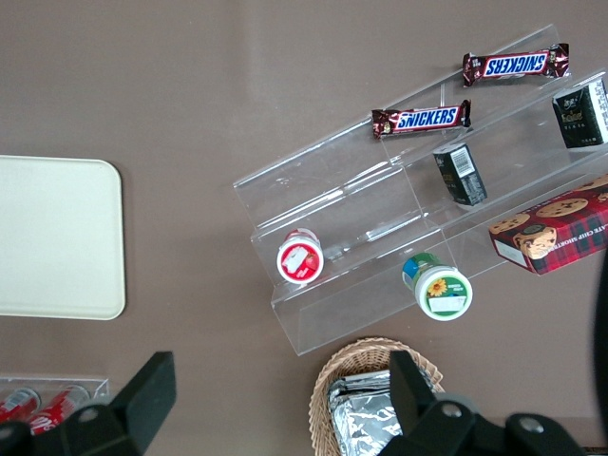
**Question:** Measure pixel (101, 123) to pixel (371, 308), straight line.
[1] 48cm [2] 378cm [3] 95cm [4] 189cm
**Answer:** [1]

**Question:** For this image, determine the depth of pixel (541, 164).
[1] 34cm [2] 55cm
**Answer:** [2]

**Question:** How far away does pixel (371, 308) sit from the point where this was shot?
[1] 24cm [2] 11cm [3] 52cm
**Answer:** [3]

**Question:** What's the depth to pixel (101, 123)?
[1] 179cm [2] 122cm [3] 56cm [4] 83cm
**Answer:** [3]

